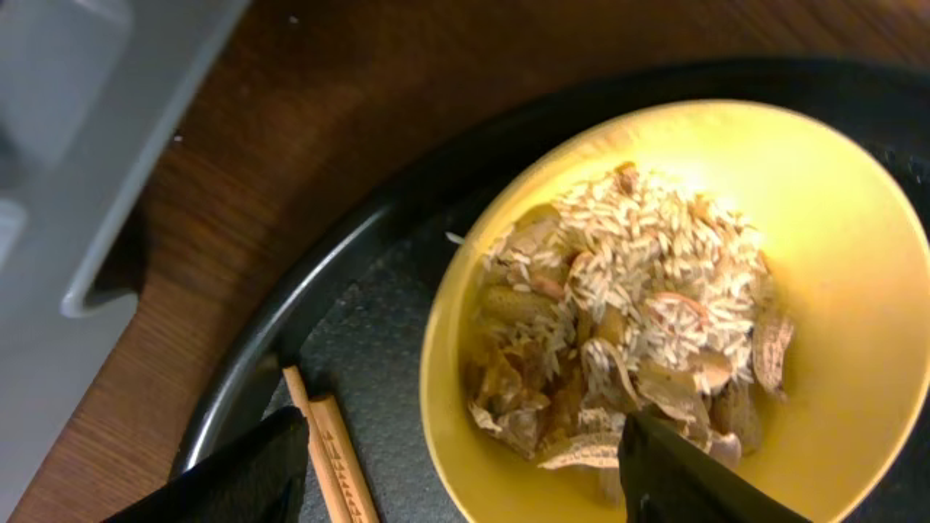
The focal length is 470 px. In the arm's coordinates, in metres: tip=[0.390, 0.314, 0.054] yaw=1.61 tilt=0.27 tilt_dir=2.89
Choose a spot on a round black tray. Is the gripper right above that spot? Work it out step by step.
Round black tray: at (340, 318)
Spot straight below the gripper: (453, 385)
Gap right in the image: about -0.033 m
Gap up in the image: about 0.007 m
Image right, in the arm's axes = (cos(yaw), sin(yaw)) = (cos(1.61), sin(1.61)) = (-0.039, 0.999)
Image up, in the arm's axes = (-sin(yaw), cos(yaw)) = (-0.999, -0.039)
Move = gap right * image right + gap up * image up = -0.033 * (-0.039, 0.999) + 0.007 * (-0.999, -0.039) = (-0.006, -0.033) m
Goal = tip + move = (0.390, 0.314) + (-0.006, -0.033) = (0.384, 0.281) m
Length of the move = sqrt((-0.006)^2 + (-0.033)^2) = 0.034 m
Lined up (within 0.02 m)? 0.034 >= 0.02, so no
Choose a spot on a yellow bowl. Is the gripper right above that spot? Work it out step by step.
Yellow bowl: at (744, 150)
Spot straight below the gripper: (453, 385)
Gap right in the image: about 0.070 m
Gap up in the image: about 0.057 m
Image right, in the arm's axes = (cos(yaw), sin(yaw)) = (cos(1.61), sin(1.61)) = (-0.039, 0.999)
Image up, in the arm's axes = (-sin(yaw), cos(yaw)) = (-0.999, -0.039)
Move = gap right * image right + gap up * image up = 0.070 * (-0.039, 0.999) + 0.057 * (-0.999, -0.039) = (-0.060, 0.068) m
Goal = tip + move = (0.390, 0.314) + (-0.060, 0.068) = (0.330, 0.382) m
Length of the move = sqrt((-0.060)^2 + 0.068^2) = 0.091 m
Lined up (within 0.02 m)? 0.091 >= 0.02, so no
